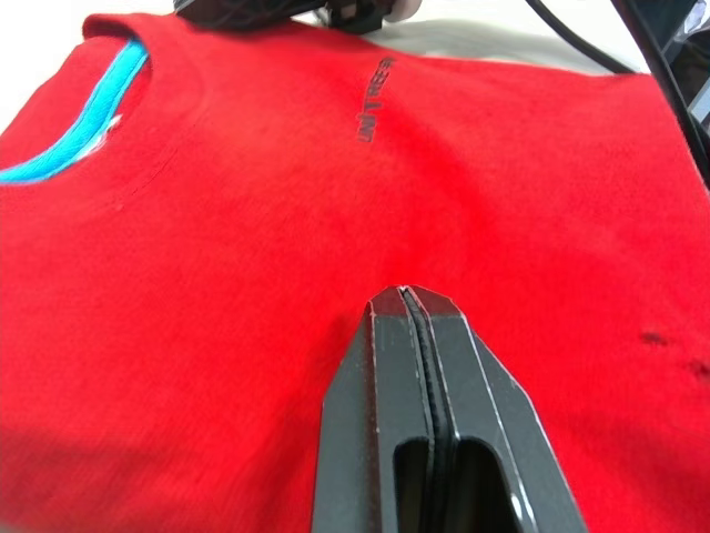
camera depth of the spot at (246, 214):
119 mm
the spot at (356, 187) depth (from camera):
128 mm
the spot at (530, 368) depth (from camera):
95 mm
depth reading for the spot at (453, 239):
118 mm
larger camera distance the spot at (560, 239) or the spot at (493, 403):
the spot at (560, 239)
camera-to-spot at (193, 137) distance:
140 mm
